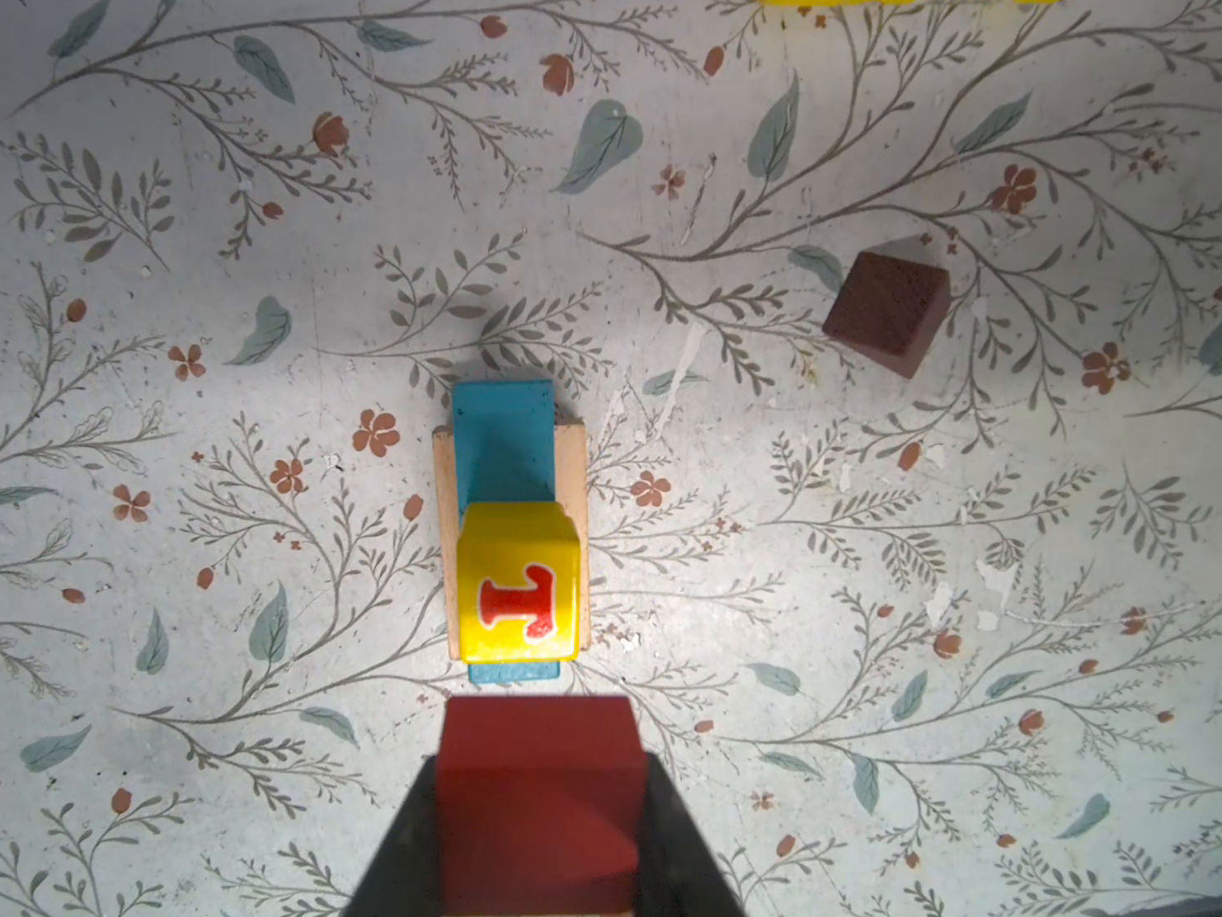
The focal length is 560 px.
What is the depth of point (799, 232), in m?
0.199
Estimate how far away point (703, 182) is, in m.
0.193
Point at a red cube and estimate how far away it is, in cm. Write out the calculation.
Position in the image: (540, 787)
Opposite edges: (437, 806), (642, 806)
Apparent size = 642 − 437 = 205 px
True size ≈ 3.0 cm
Depth = focal length × true size / apparent size = 560 × 3.0 / 205 = 8.2 cm
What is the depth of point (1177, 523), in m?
0.228
